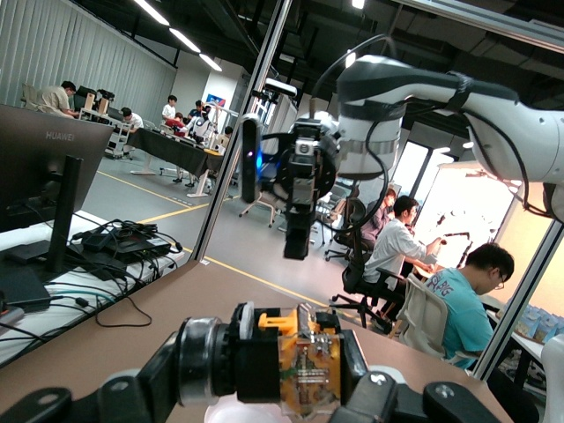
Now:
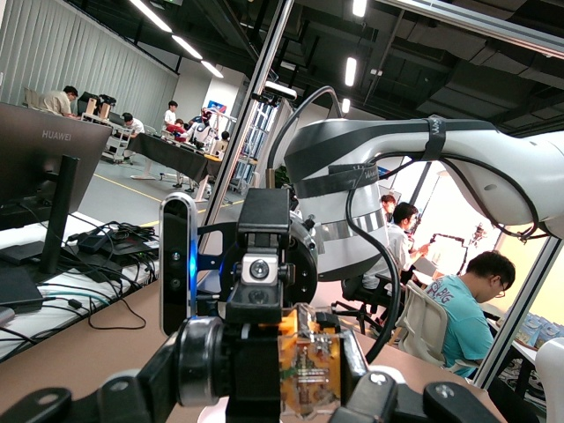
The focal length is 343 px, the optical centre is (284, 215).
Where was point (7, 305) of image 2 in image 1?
[16, 304]
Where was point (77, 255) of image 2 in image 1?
[81, 253]
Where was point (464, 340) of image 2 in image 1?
[464, 332]
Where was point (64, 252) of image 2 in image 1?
[69, 251]
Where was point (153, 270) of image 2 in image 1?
[157, 267]
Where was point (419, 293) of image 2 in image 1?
[420, 286]
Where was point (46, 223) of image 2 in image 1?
[51, 222]
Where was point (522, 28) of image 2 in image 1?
[520, 22]
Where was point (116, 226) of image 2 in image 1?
[120, 224]
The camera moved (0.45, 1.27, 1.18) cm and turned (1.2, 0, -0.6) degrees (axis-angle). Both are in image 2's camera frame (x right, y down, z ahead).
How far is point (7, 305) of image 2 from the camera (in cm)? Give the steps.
Same point in image 1: (16, 304)
Lens distortion: small
Corrected for the turn = (16, 304) rotated by (-1.2, 0, 0.6) degrees = (14, 309)
Disparity in x = 14 - 7 = 7 px, too small to triangulate
Estimated depth ≈ 75.7 cm
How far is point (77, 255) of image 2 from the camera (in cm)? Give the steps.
Same point in image 1: (81, 253)
Lens distortion: small
Corrected for the turn = (81, 253) rotated by (-1.2, 0, 0.6) degrees = (80, 258)
Disparity in x = 80 - 77 = 3 px, too small to triangulate
Estimated depth ≈ 105.3 cm
